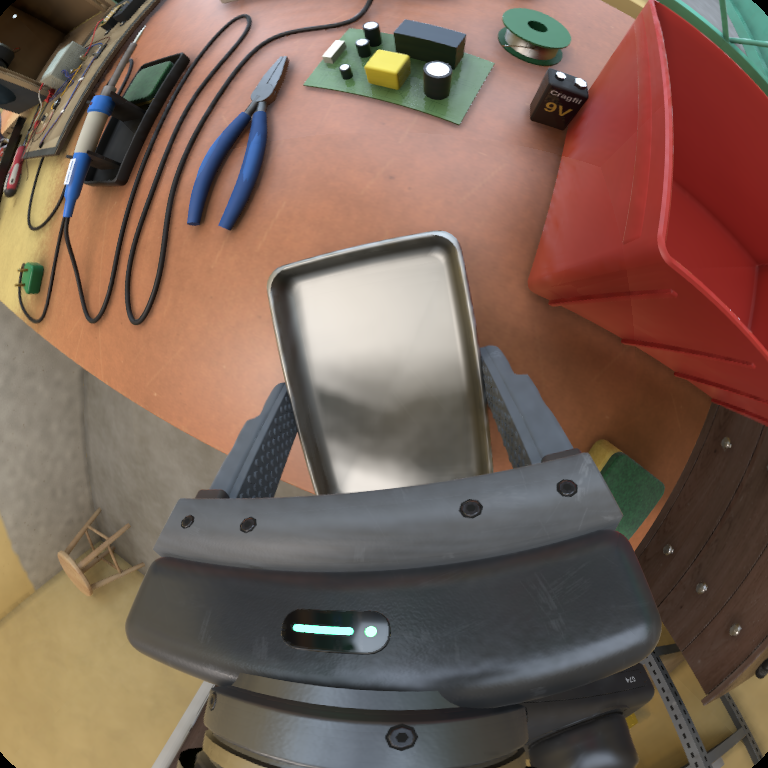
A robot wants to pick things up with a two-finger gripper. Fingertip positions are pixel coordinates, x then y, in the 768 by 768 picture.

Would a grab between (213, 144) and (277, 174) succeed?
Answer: Yes

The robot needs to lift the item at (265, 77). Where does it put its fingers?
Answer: [[206, 144], [289, 154]]

